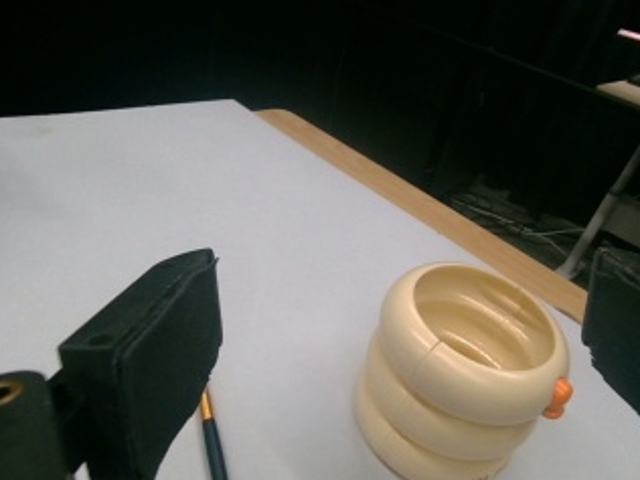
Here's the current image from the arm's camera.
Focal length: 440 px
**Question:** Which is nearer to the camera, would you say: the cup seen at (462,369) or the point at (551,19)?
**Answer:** the cup seen at (462,369)

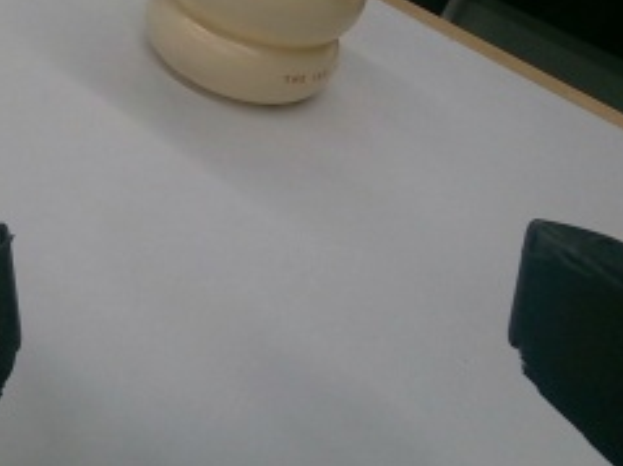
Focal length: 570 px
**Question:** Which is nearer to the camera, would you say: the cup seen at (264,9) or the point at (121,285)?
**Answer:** the point at (121,285)

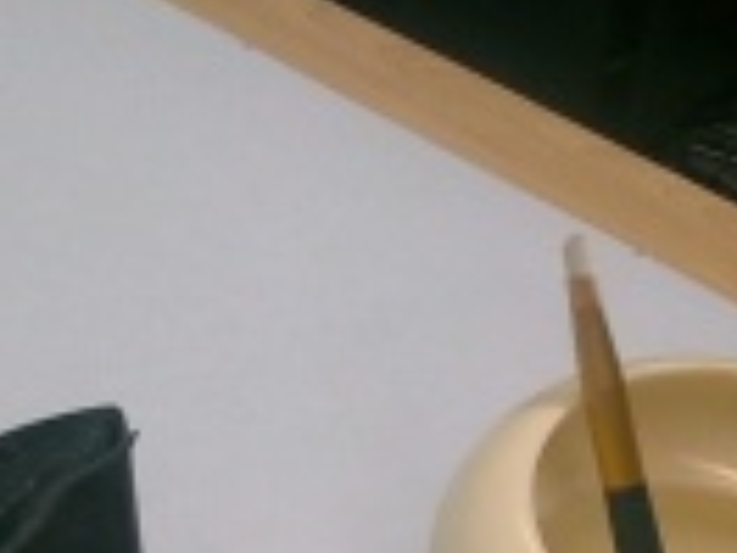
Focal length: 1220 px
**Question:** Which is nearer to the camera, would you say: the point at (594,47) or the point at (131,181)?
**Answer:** the point at (131,181)

